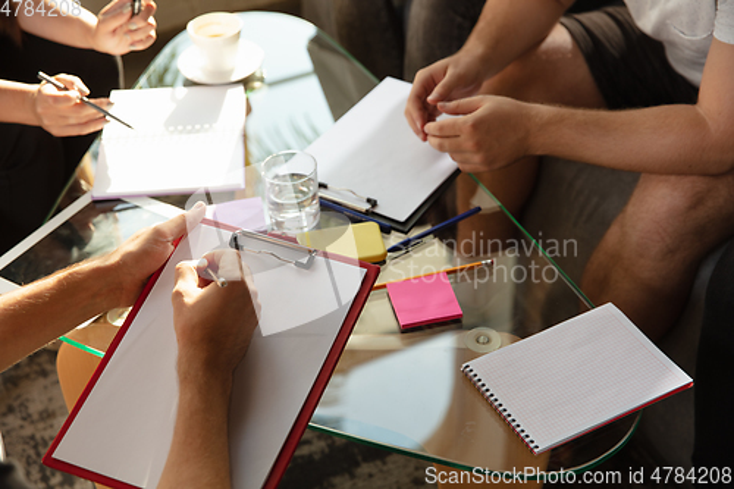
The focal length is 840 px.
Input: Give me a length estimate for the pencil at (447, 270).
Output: 15.6 centimeters
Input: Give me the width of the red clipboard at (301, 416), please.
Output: 26.1 centimeters
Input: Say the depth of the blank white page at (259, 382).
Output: 86.2 centimeters
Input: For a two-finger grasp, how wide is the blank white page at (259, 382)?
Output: 22.0 centimeters
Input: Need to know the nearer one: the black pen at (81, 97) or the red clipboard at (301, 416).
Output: the red clipboard
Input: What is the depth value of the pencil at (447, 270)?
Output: 104.1 centimeters
